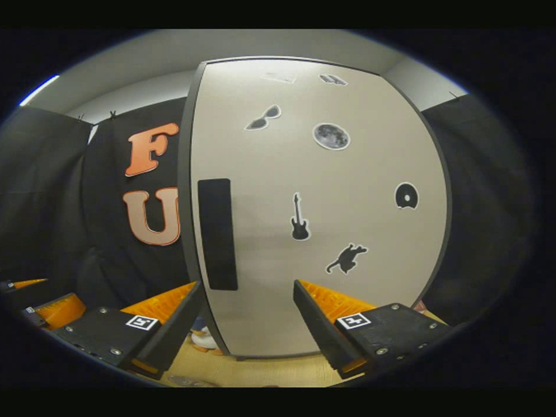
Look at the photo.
distance from camera to the surface at [103, 245]:
61.2 centimeters.
the surface at [145, 279] depth:
67.5 centimeters.
the surface at [125, 231] ↔ the surface at [123, 153] distance:
46.7 centimeters.
estimated 3D distance, the surface at [103, 245] to the surface at [159, 284]:
37.9 centimeters.
